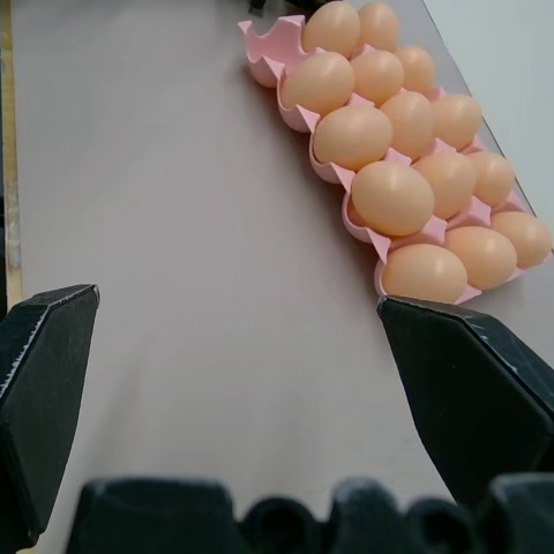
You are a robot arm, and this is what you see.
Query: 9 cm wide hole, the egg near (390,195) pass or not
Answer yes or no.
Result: yes
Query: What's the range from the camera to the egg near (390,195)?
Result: About 24.9 cm.
